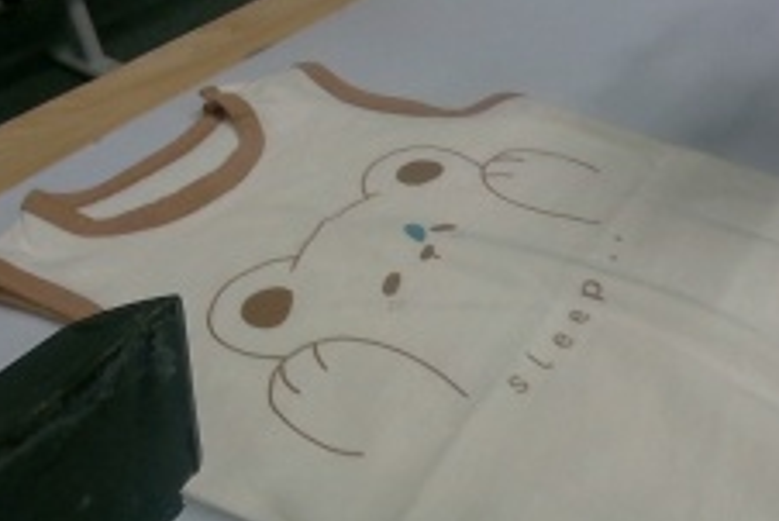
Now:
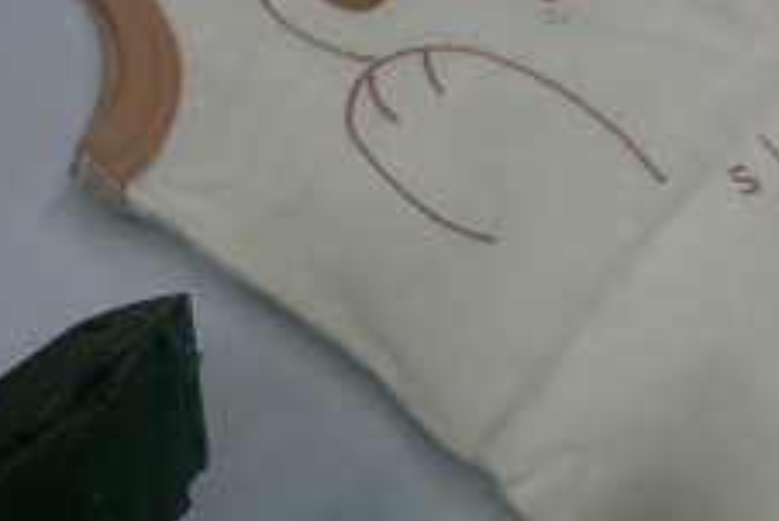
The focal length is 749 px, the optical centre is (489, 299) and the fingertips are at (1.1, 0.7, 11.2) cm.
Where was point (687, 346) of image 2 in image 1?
[483, 494]
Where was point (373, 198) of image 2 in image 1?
[288, 442]
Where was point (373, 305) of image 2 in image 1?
[291, 505]
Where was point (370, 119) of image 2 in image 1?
[283, 394]
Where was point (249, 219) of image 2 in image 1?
[214, 468]
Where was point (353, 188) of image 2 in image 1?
[275, 438]
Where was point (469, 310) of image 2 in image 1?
[348, 497]
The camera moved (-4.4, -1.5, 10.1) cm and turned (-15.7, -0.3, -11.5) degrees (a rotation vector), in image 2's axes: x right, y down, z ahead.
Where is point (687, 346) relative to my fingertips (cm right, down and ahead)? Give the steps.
Match in image 1: (483, 494)
Lens distortion: small
With the camera's turn undone = (483, 494) rotated by (15.7, 0.3, 11.5) degrees = (470, 281)
Disparity in x = 470 - 687 = -217 px
Pixels from centre = 470 - 489 = -19 px
Depth = (focal length * move right - pixels from centre * move ahead) / disparity = (749 * (-4.4) - (-19) * 10.1) / (-217) = (-3295.6 - (-191.9)) / (-217) = -3103.7 / (-217) = 14.3 cm
Right of the camera = (x - centre x) * depth / focal length = (687 - 489) * 14.3 / 749 = 3.8 cm
Down from the camera = (y - centre y) * depth / focal length = (346 - 299) * 14.3 / 749 = 0.9 cm
Offset = (right, down, depth) - fingertips = (3.8, 0.9, 14.3) - (1.1, 0.7, 11.2) = (2.7, 0.2, 3.1) cm
Between the fingers? no
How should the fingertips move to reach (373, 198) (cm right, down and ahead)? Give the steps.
Match in image 1: (288, 442)
Lens distortion: small
With the camera's turn undone = (288, 442) rotated by (15.7, 0.3, 11.5) degrees = (290, 194)
Disparity in x = 290 - 373 = -83 px
Pixels from centre = 290 - 489 = -199 px
Depth = (focal length * move right - pixels from centre * move ahead) / disparity = (749 * (-4.4) - (-199) * 10.1) / (-83) = (-3295.6 - (-2009.9)) / (-83) = -1285.7 / (-83) = 15.5 cm
Right of the camera = (x - centre x) * depth / focal length = (373 - 489) * 15.5 / 749 = -2.4 cm
Down from the camera = (y - centre y) * depth / focal length = (198 - 299) * 15.5 / 749 = -2.1 cm
Offset = (right, down, depth) - fingertips = (-2.4, -2.1, 15.5) - (1.1, 0.7, 11.2) = (-3.5, -2.8, 4.3) cm
Between the fingers? no
